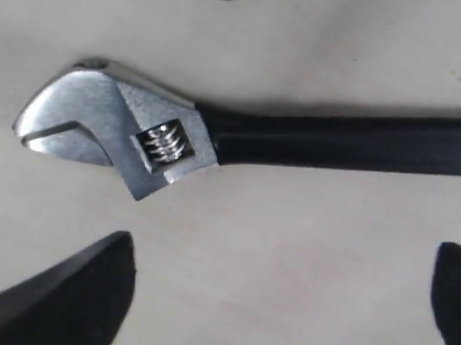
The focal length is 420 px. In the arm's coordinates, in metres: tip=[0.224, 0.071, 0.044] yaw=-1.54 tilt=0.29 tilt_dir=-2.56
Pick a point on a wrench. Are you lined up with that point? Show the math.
Wrench: pixel (285, 136)
Going straight down, the gripper lands at: (256, 167)
Offset right in the picture ~ 0.010 m
Offset up in the picture ~ 0.019 m
Picture right, in the arm's axes = (cos(yaw), sin(yaw)) = (cos(-1.54), sin(-1.54)) = (0.031, -1.000)
Picture up, in the arm's axes = (-sin(yaw), cos(yaw)) = (1.000, 0.031)
Move = offset right * picture right + offset up * picture up = 0.010 * (0.031, -1.000) + 0.019 * (1.000, 0.031) = (0.019, -0.009) m
New position = tip + move = (0.224, 0.071) + (0.019, -0.009) = (0.243, 0.062) m
Distance to move = sqrt(0.019**2 + (-0.009)**2) = 0.021 m
Lined up (within 0.02 m)? 0.021 >= 0.02, so no
